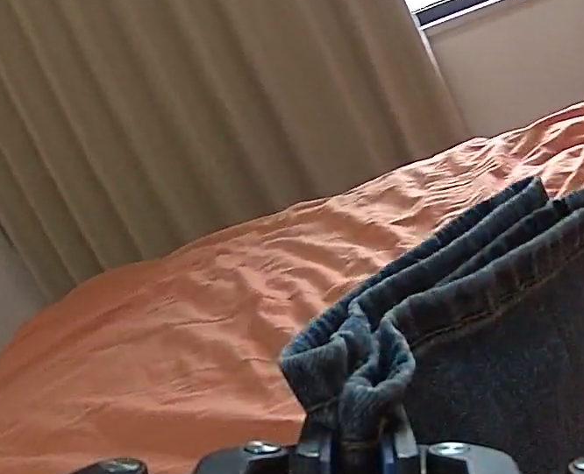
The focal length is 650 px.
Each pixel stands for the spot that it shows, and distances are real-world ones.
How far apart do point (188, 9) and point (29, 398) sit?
1.111 metres

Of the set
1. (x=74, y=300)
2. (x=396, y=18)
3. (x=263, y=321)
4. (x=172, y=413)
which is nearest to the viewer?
(x=172, y=413)

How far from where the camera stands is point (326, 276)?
0.910 metres

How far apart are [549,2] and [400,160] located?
2.011 ft

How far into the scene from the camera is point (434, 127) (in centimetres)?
166.5

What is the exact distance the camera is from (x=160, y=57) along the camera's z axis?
1.725m

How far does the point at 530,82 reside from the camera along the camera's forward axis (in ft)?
5.561

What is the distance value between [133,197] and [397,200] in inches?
42.75

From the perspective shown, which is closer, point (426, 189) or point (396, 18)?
point (426, 189)

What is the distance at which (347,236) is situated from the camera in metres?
1.001

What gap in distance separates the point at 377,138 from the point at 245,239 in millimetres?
650

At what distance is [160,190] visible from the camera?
1869 mm

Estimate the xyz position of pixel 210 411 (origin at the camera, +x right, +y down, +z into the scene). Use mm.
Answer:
(-92, 190, 698)

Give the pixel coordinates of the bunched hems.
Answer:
(453, 286)

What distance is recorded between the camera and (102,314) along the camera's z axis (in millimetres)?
1176

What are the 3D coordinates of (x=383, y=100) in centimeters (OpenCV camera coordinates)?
(23.3, -35.5, 166.1)

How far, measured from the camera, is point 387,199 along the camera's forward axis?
3.475 ft

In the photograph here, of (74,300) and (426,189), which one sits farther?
(74,300)
